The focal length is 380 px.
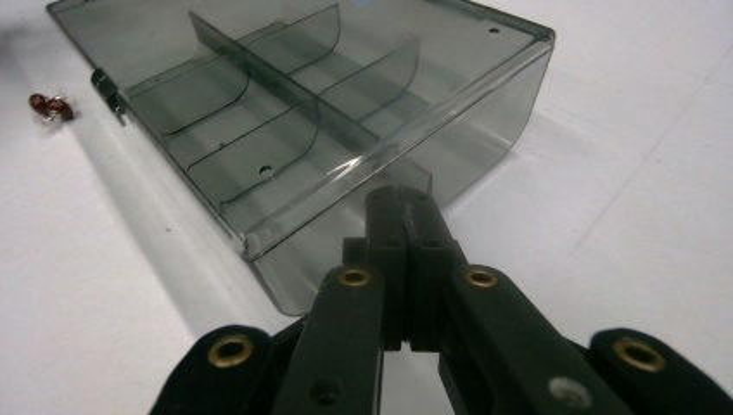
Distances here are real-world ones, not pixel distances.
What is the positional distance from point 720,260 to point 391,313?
12.1 centimetres

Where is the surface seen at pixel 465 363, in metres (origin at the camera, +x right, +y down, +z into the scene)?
(0.017, 0.027, 0.065)

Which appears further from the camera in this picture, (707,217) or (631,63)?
(631,63)

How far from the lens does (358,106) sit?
0.173m

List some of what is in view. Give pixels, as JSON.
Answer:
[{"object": "smoky clear compartment box", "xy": [294, 111]}, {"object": "small latch", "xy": [104, 85]}]

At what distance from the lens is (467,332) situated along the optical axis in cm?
6.1

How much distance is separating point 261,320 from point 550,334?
0.081m

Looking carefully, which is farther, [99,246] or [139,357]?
[99,246]

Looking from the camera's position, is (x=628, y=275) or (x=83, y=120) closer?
(x=628, y=275)

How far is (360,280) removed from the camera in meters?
0.069

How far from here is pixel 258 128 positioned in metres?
0.174

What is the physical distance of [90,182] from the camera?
6.48 inches

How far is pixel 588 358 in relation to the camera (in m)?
0.057

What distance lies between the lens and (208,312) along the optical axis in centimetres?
12.3

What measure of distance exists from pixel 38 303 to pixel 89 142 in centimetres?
8.6

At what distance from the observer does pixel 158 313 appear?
0.124 meters

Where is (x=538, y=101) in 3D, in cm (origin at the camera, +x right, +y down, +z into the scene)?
(8.3, -5.1, 18.0)

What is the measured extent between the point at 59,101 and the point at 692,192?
0.291 m
